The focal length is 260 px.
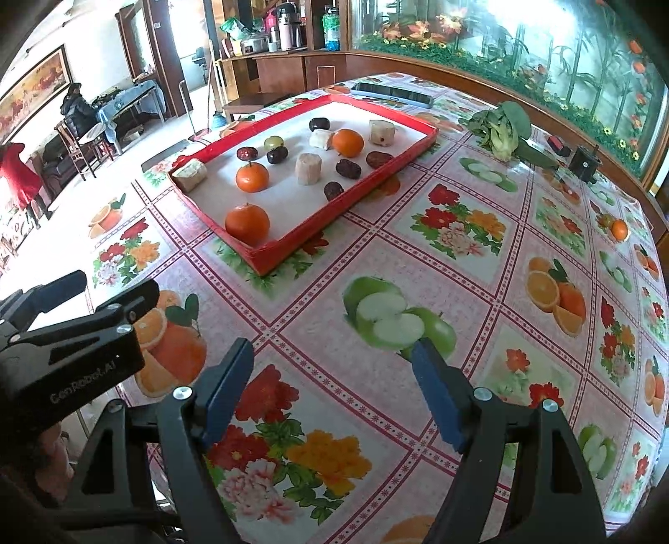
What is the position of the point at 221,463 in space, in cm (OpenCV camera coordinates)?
(-6.6, 11.1, 11.2)

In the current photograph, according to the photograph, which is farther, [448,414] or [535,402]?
[535,402]

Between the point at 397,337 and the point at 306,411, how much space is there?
76 millimetres

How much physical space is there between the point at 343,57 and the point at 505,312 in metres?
1.56

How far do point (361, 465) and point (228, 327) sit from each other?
126 mm

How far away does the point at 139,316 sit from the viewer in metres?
0.11

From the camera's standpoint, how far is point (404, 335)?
0.17m

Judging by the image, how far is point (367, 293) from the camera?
184mm

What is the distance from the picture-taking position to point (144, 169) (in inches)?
33.48

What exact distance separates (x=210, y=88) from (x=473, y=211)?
2.34m

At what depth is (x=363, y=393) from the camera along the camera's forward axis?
143 mm

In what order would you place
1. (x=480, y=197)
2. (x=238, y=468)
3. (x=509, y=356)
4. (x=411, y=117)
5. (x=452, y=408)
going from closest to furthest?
(x=452, y=408) → (x=238, y=468) → (x=509, y=356) → (x=480, y=197) → (x=411, y=117)

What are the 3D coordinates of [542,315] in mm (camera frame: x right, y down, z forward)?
(181, 34, 166)

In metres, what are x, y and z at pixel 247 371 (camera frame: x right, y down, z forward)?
(-0.035, 0.040, 0.099)

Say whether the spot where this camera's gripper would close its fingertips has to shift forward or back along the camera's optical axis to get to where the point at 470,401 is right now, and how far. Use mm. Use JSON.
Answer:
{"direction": "back", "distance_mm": 62}

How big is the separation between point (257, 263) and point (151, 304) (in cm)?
7.9

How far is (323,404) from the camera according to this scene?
140 mm

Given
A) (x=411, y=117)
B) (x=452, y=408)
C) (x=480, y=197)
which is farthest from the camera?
(x=411, y=117)

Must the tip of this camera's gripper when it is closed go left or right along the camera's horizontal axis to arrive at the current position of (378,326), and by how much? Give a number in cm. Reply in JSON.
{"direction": "right", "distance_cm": 3.1}

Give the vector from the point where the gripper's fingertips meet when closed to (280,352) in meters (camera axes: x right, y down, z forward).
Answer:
(-0.034, 0.013, 0.030)

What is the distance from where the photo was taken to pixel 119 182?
1.76 m

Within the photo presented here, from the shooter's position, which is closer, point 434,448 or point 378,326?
point 434,448

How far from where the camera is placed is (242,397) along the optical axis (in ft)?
0.46

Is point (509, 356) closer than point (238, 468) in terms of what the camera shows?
No

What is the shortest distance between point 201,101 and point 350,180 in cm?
395.3

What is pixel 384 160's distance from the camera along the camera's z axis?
253 millimetres

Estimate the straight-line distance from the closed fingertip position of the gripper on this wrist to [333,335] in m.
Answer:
0.04
